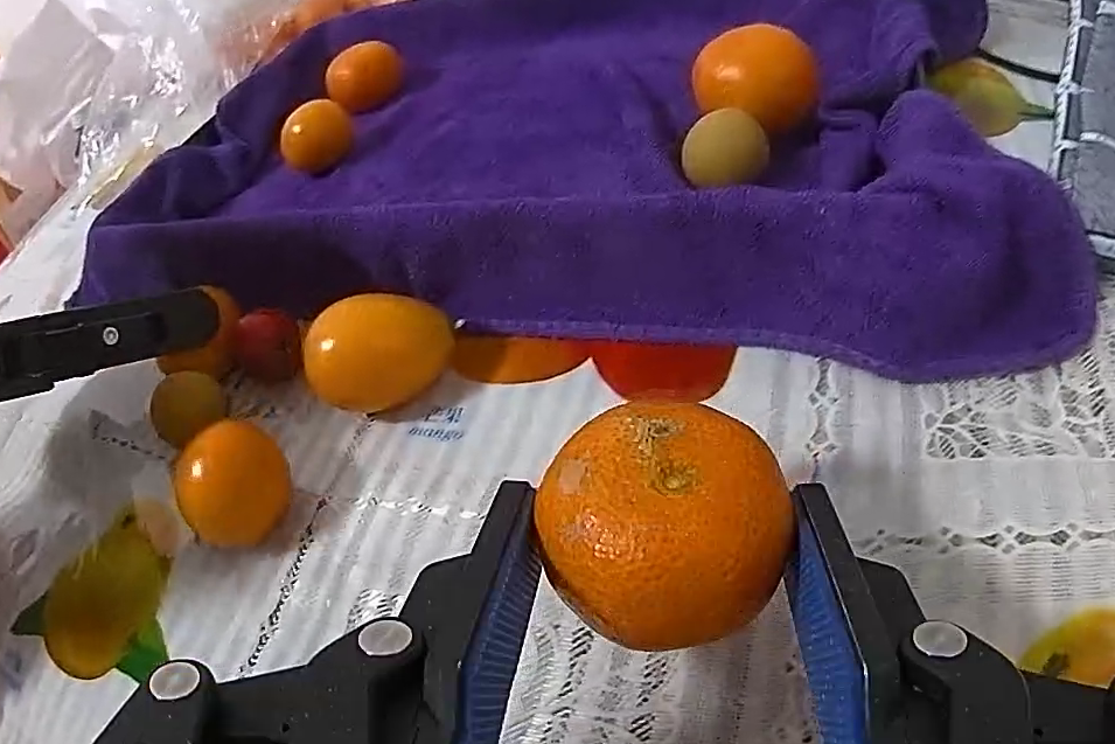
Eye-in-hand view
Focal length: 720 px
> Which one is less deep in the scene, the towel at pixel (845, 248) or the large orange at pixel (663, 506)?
The large orange is the nearer one.
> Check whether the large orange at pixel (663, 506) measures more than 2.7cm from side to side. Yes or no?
yes
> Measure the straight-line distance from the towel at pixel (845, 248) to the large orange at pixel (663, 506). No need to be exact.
Around 8cm, point to point.
